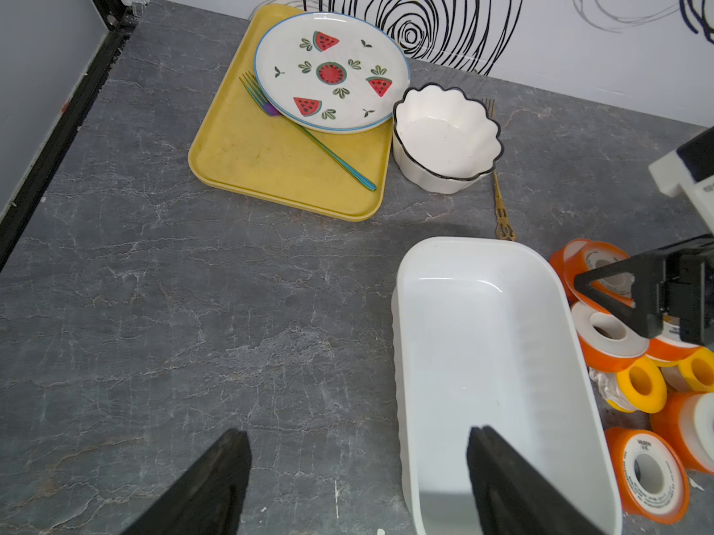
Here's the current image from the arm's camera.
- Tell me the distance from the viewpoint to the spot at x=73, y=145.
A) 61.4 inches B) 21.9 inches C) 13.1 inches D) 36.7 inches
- C) 13.1 inches
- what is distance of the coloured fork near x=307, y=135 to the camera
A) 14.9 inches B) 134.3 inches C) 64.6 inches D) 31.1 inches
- A) 14.9 inches
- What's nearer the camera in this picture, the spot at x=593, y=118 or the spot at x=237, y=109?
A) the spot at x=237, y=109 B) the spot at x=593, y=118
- A) the spot at x=237, y=109
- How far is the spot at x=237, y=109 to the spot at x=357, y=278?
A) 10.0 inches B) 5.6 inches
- A) 10.0 inches
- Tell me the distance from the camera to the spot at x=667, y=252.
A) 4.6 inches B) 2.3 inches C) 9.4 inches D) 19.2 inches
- C) 9.4 inches
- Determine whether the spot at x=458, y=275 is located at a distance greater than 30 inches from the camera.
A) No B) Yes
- A) No
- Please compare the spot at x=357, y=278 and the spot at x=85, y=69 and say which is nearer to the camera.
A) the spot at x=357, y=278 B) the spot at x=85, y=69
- A) the spot at x=357, y=278
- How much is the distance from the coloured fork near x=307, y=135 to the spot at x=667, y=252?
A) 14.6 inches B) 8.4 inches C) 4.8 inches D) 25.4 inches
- A) 14.6 inches
